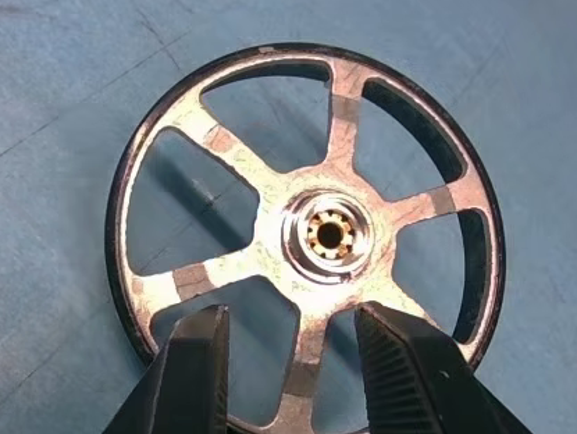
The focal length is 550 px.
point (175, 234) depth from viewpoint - 13.3 cm
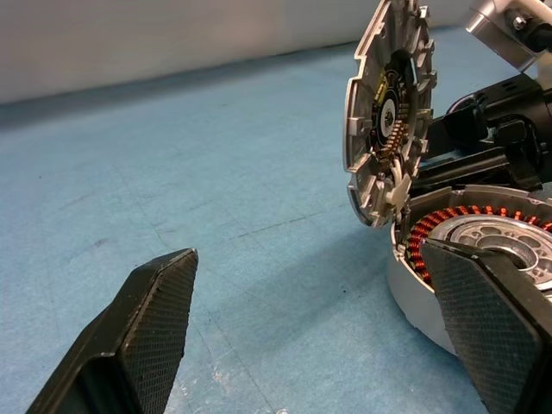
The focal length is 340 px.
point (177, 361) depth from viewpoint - 8.4 cm
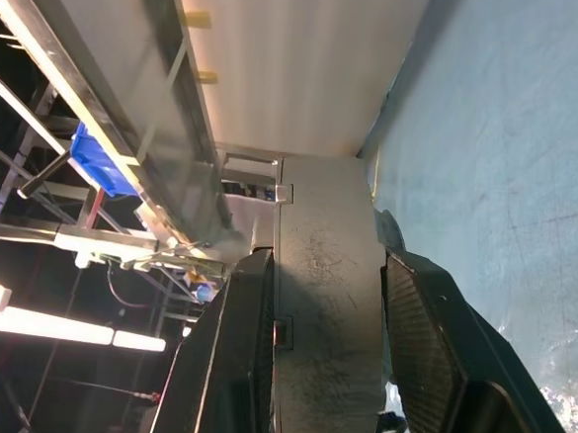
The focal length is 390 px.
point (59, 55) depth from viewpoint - 35.7 cm
